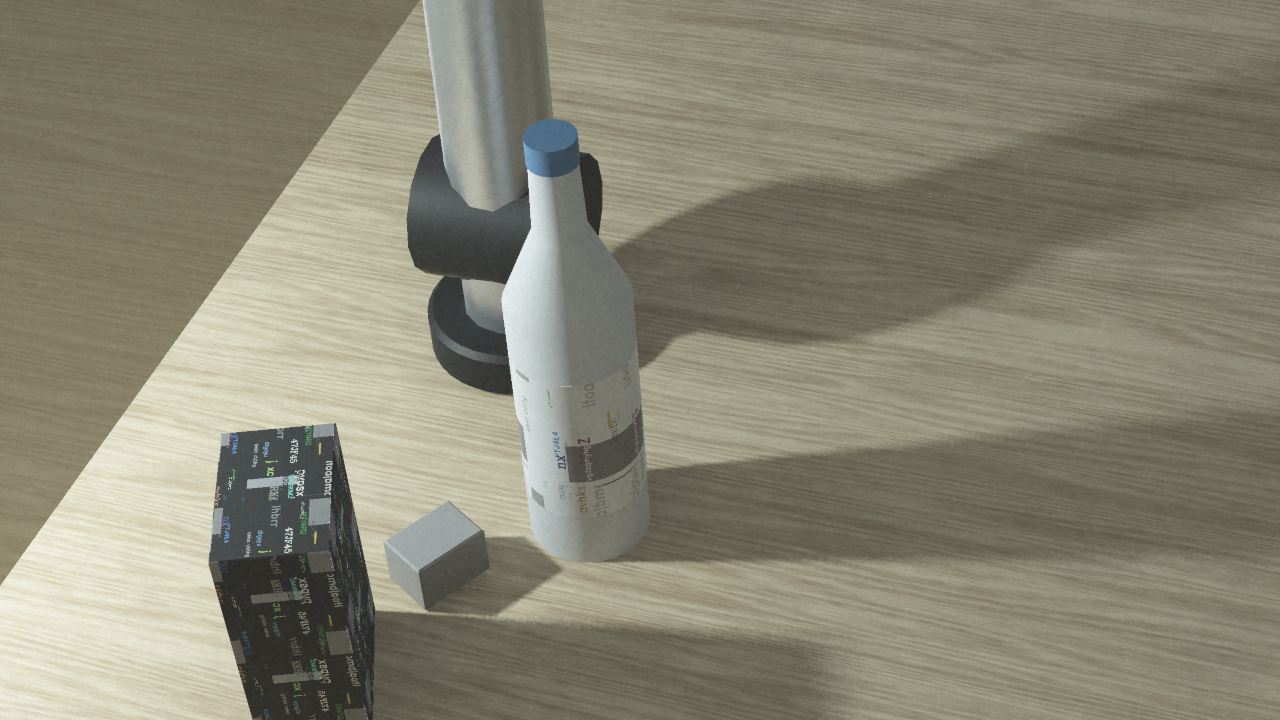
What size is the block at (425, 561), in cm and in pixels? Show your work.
Actual size: about 6.1 cm
Edge pixels: (395, 581), (478, 527)
Apparent size = sqrt((478 - 395)^2 + (581 - 527)^2) = 99 px
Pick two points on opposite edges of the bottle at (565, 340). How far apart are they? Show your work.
Actual size: about 7.4 cm
Edge pixels: (507, 345), (635, 335)
Apparent size = sqrt((635 - 507)^2 + (345 - 335)^2) = 128 px
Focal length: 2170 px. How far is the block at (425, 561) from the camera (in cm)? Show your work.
Depth = focal length * actual size / apparent size = 2170 * 6.1 / 99 = 133.7 cm
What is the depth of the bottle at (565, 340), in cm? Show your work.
Depth = focal length * actual size / apparent size = 2170 * 7.4 / 128 = 125.5 cm
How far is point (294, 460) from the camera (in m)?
1.20
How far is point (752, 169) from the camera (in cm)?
163.5
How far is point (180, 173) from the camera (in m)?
2.77
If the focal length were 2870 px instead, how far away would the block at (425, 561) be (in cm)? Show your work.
Depth = focal length * actual size / apparent size = 2870 * 6.1 / 99 = 176.8 cm
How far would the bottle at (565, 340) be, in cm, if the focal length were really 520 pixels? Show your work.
Depth = focal length * actual size / apparent size = 520 * 7.4 / 128 = 30.1 cm
